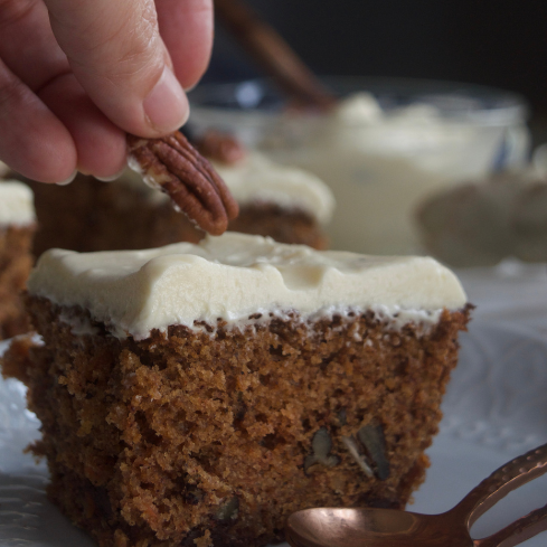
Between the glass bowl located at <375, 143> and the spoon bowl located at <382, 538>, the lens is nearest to the spoon bowl.
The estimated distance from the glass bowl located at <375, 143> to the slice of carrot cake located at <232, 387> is 9 inches.
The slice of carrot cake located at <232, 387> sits 10 inches from the camera.
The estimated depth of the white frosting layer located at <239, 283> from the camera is 10 inches.
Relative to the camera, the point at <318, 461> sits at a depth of 10 inches.
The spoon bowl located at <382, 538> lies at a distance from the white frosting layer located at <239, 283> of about 2 inches.
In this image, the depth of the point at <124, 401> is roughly 10 inches.
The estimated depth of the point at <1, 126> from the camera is 11 inches.
